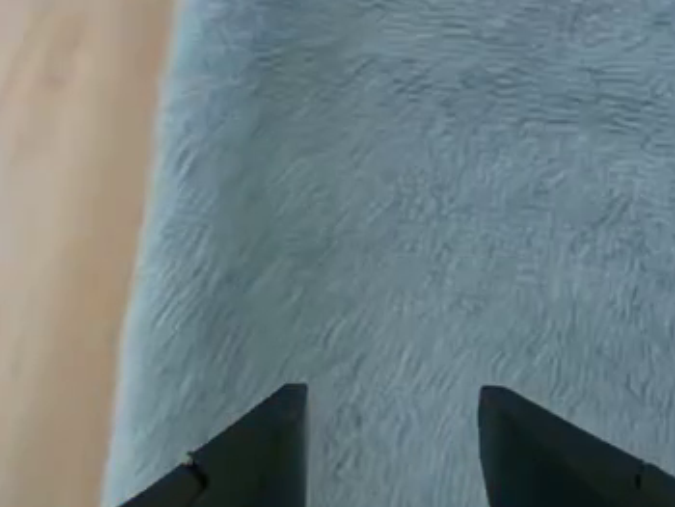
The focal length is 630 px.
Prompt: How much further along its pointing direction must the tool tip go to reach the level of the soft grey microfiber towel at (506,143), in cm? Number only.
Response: 4.9

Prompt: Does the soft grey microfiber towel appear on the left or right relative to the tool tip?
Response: right

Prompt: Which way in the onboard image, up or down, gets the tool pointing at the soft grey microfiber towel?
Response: up

